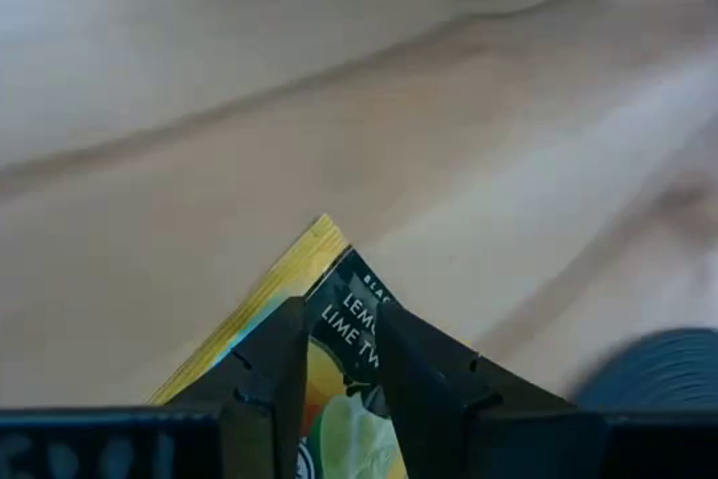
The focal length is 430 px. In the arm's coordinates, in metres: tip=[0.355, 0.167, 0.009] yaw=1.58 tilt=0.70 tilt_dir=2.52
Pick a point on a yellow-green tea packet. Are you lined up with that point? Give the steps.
Yellow-green tea packet: at (327, 273)
Spot straight below the gripper: (344, 318)
Offset right in the image ≈ -0.009 m
Offset up in the image ≈ 0.010 m
Image right, in the arm's axes = (cos(yaw), sin(yaw)) = (cos(1.58), sin(1.58)) = (-0.009, 1.000)
Image up, in the arm's axes = (-sin(yaw), cos(yaw)) = (-1.000, -0.009)
Move = offset right × image right + offset up × image up = -0.009 × (-0.009, 1.000) + 0.010 × (-1.000, -0.009) = (-0.010, -0.009) m
New position = tip + move = (0.355, 0.167) + (-0.010, -0.009) = (0.345, 0.158) m
Distance to move = √((-0.010)² + (-0.009)²) = 0.013 m
Lined up (within 0.02 m)? 0.013 < 0.02, so yes
